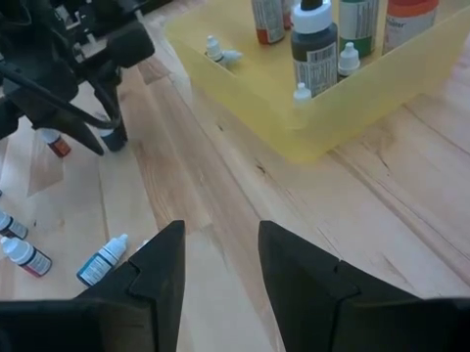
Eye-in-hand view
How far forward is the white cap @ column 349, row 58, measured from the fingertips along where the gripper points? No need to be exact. Something like 0.18 metres.
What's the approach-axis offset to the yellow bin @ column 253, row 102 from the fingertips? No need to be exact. The yellow bin @ column 253, row 102: 0.16 metres.
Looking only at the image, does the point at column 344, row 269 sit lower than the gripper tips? Yes.
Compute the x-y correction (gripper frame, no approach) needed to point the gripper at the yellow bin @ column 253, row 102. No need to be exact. It's 0.04 metres right and 0.02 metres up in the gripper's frame.
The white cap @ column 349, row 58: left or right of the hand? Confirmed: right.
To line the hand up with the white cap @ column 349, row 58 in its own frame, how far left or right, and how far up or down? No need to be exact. The sideways and vertical offset from the gripper's axis to the white cap @ column 349, row 58 is 0.12 metres right and 0.06 metres up.
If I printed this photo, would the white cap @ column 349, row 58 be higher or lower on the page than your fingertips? The white cap @ column 349, row 58 is higher in the photo.
